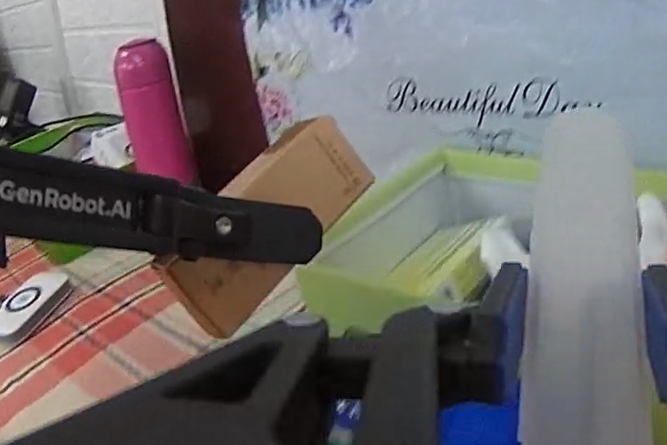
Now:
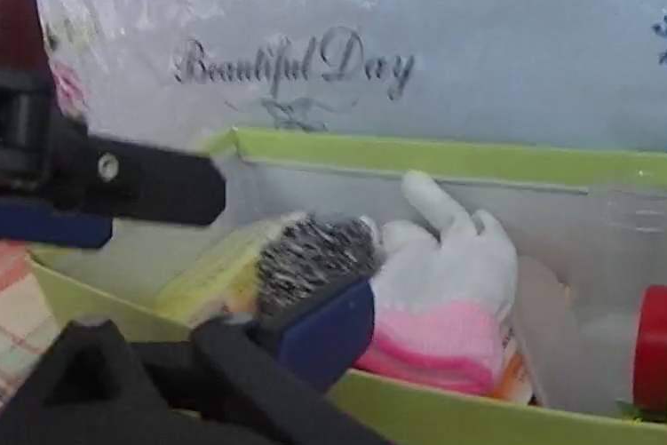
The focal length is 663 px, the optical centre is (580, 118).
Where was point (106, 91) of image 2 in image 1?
[316, 113]
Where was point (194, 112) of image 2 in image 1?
[403, 135]
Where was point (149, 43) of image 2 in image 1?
[363, 78]
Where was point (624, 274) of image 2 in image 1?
out of view
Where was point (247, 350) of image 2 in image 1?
on the gripper
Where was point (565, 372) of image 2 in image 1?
out of view
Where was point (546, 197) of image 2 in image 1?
out of view
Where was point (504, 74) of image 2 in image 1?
out of view
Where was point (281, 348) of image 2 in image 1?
on the gripper
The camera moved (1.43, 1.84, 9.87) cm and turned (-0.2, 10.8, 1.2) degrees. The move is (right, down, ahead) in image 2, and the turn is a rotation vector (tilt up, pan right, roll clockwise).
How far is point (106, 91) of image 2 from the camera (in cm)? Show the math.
Match in image 1: (316, 113)
Lens distortion: too large to triangulate
Depth by eye: about 37.0 cm
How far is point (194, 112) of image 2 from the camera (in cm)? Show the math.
Match in image 1: (403, 135)
Lens distortion: too large to triangulate
Depth by eye: about 35.6 cm
